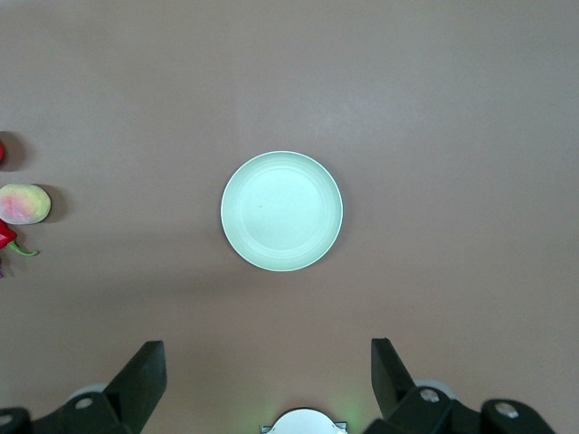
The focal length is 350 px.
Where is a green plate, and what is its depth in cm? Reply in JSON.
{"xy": [282, 199], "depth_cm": 66.4}
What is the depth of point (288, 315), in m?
0.702
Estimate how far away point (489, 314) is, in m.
0.705
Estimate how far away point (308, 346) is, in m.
0.713
